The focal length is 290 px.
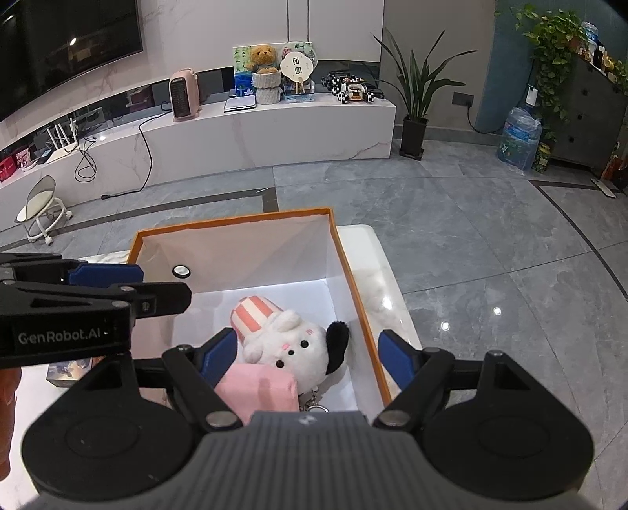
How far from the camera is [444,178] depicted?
1357mm

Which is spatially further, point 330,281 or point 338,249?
point 330,281

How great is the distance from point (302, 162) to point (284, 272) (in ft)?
3.833

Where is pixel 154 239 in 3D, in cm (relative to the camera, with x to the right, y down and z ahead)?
(-16.6, -2.7, 28.4)

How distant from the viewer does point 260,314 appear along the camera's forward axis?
0.271 meters

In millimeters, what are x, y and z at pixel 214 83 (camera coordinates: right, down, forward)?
(-502, -957, 1283)

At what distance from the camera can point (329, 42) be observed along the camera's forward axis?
1.174 m

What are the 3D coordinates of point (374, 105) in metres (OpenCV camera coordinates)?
(0.309, -0.763, 1.240)

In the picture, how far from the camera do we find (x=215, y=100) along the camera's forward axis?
54.14 inches

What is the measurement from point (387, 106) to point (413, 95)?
0.218m

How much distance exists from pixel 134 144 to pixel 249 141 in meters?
0.573

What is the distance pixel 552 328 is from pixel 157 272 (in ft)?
3.686

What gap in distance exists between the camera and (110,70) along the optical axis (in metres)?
1.015

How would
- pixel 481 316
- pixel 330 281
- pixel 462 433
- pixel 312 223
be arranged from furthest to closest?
1. pixel 481 316
2. pixel 330 281
3. pixel 312 223
4. pixel 462 433

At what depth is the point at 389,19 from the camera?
108.8 cm

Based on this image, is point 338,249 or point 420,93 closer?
point 338,249

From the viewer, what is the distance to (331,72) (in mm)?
1326

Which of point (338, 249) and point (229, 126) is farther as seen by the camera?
point (229, 126)

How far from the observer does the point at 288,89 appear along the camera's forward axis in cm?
123.4

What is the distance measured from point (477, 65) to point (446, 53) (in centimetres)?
25.2

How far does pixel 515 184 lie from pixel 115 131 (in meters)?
2.242

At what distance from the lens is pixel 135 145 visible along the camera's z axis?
1.149 m

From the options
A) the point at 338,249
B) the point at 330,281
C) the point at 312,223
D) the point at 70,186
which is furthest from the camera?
the point at 70,186
